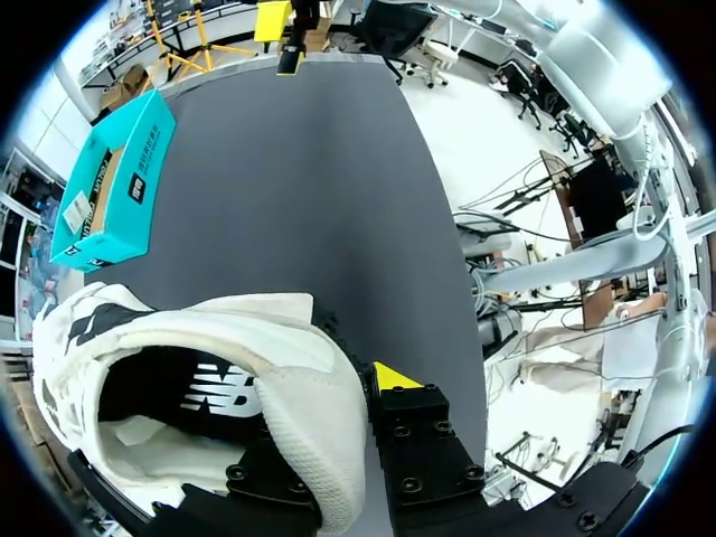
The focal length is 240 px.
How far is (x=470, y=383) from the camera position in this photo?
43.4 cm

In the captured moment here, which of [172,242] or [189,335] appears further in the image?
[172,242]

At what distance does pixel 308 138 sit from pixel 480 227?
0.76 m

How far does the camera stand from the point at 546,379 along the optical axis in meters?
0.92

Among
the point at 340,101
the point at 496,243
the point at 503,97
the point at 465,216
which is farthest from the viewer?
the point at 503,97

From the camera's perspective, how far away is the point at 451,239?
0.48 meters

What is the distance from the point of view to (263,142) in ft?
1.48

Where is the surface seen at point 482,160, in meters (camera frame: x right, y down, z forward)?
(1.033, -0.929, 1.571)

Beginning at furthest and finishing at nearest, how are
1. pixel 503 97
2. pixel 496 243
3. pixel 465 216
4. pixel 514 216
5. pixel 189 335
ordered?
pixel 503 97
pixel 514 216
pixel 496 243
pixel 465 216
pixel 189 335

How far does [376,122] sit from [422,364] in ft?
1.88

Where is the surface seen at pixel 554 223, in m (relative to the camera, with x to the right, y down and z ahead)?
(1.835, -0.473, 1.580)

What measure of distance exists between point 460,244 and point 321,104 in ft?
1.62

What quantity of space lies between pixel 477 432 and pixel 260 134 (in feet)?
2.87

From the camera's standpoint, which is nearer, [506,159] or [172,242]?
[172,242]

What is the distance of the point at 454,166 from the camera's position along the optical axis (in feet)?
4.88

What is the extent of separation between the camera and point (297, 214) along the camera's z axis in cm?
43.4

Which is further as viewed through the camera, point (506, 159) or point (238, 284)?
point (506, 159)

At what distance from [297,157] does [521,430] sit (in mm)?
2236

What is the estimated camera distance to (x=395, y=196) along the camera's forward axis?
476 millimetres

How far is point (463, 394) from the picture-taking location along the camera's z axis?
16.83 inches

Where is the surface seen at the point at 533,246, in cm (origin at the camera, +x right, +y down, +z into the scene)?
(138.3, -21.6, 146.4)

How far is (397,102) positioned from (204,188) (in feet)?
1.84

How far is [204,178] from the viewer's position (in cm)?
41.3
